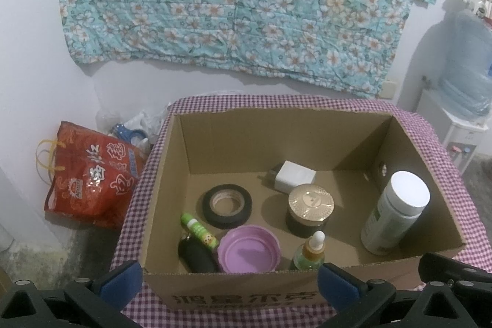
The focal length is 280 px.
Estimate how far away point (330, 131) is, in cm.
35.1
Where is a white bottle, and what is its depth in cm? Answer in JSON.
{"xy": [405, 197], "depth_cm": 23.6}
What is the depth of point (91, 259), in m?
0.822
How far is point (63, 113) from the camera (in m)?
0.794
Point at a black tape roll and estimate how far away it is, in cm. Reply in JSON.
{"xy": [238, 215], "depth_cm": 34.3}
